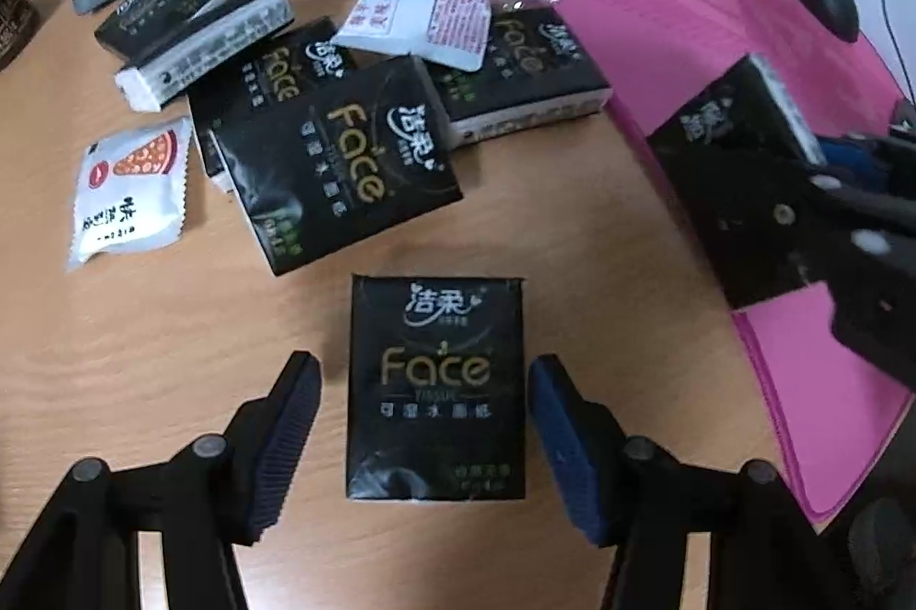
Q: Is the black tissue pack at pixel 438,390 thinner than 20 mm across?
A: No
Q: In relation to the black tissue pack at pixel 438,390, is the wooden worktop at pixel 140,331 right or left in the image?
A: left
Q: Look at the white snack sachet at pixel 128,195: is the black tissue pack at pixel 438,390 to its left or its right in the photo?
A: right
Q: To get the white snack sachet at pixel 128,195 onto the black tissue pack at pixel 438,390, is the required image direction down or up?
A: down
